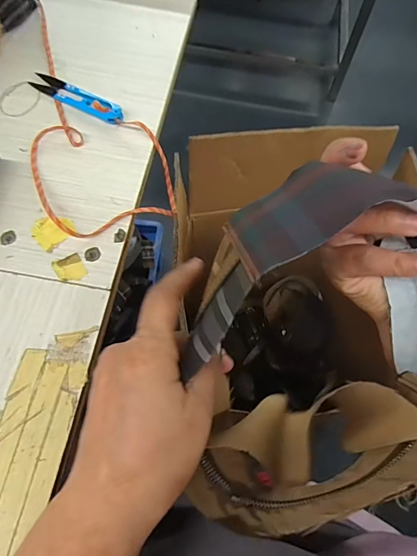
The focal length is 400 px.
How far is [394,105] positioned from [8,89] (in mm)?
1766

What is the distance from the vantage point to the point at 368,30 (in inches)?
64.52

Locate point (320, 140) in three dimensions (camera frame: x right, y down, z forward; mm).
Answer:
(182, -222, 655)

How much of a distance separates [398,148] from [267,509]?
1801mm

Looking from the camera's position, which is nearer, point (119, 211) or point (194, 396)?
point (194, 396)

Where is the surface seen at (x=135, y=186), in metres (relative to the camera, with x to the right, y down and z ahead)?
(-0.063, -0.079, 0.347)

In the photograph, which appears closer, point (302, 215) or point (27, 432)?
point (302, 215)

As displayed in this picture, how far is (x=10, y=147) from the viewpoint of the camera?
0.353 m

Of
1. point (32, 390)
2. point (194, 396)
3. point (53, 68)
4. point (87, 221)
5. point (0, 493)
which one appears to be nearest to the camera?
point (194, 396)

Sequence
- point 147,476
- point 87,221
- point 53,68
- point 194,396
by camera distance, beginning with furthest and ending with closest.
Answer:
point 53,68, point 87,221, point 194,396, point 147,476

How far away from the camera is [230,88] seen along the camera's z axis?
1.820 m

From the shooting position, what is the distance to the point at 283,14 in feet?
5.691

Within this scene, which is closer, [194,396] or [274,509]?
[194,396]

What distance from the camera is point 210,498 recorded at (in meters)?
0.247

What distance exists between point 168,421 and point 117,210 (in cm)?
19.3

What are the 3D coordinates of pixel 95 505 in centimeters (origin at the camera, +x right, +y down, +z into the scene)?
(-5.3, 10.5, 18.8)

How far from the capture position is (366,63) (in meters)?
1.690

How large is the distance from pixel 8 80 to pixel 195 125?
1.231 m

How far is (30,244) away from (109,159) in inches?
4.02

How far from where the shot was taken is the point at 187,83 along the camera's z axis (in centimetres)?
180.1

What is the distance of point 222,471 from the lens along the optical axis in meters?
0.281

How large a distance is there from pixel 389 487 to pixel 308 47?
1950 millimetres

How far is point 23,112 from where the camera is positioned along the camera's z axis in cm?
37.2
